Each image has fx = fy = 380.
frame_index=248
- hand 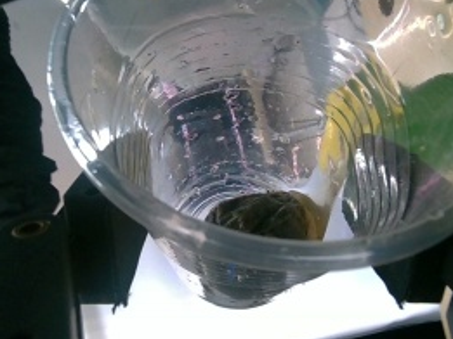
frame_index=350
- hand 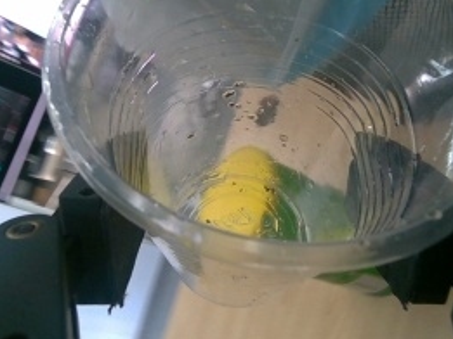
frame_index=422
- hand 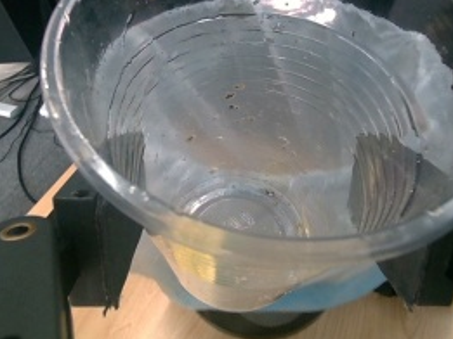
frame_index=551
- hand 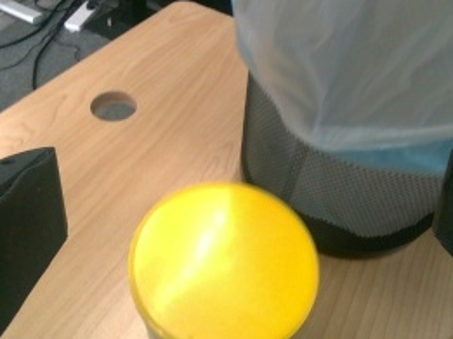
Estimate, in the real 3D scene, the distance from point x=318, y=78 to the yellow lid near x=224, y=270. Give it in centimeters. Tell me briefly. My estimate is 9.1cm.
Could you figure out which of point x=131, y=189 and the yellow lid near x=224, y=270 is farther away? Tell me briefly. Probably point x=131, y=189.
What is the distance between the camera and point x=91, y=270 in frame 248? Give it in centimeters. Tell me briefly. Depth: 8.4cm.
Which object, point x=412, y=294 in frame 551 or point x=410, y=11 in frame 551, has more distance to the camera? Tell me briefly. Point x=412, y=294 in frame 551 is the more distant one.
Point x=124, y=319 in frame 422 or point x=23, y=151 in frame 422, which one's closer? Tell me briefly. Closer: point x=124, y=319 in frame 422
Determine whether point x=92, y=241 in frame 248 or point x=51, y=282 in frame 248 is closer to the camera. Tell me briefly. Closer: point x=51, y=282 in frame 248
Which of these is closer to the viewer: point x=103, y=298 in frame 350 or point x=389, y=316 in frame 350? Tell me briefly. Point x=103, y=298 in frame 350 is nearer.
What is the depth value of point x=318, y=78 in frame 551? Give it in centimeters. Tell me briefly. The camera is 16.4cm from point x=318, y=78 in frame 551.
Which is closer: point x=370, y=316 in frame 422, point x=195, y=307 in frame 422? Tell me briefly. Point x=195, y=307 in frame 422 is in front.
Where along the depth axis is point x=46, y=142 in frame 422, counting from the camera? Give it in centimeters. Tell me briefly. Estimated at 157.9cm.
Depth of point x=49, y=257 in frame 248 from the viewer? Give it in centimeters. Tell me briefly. I'd estimate 6.7cm.
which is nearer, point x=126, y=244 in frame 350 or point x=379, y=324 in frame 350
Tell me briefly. Pretty sure it's point x=126, y=244 in frame 350.
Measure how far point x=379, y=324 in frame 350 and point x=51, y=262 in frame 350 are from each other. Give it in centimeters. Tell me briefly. Somewhere around 28.8cm.
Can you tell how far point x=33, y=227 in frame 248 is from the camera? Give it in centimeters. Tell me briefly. 7.6cm.
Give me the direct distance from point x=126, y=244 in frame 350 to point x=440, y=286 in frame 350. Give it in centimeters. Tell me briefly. Best guess: 7.1cm.
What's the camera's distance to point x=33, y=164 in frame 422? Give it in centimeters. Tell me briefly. I'd estimate 148.8cm.
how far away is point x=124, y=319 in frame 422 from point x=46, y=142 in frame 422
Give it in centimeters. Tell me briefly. Estimated: 136.2cm.
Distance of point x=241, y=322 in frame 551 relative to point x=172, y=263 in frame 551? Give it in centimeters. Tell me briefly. Estimated: 3.2cm.
